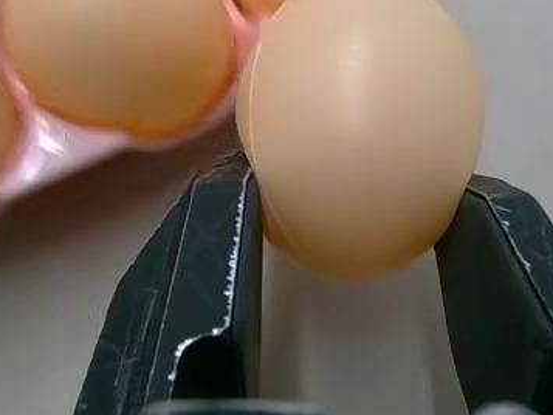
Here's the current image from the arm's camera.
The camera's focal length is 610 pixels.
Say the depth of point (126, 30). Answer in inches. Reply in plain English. 3.9 inches.
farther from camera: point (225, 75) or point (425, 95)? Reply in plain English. Probably point (225, 75).
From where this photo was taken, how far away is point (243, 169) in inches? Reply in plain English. It's about 3.5 inches away.
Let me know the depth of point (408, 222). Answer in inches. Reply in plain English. 3.2 inches from the camera.
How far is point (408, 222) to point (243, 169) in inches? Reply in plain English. approx 1.0 inches
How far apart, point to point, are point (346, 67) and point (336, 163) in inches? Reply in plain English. roughly 0.5 inches
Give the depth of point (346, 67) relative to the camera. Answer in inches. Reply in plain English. It's roughly 3.2 inches from the lens.
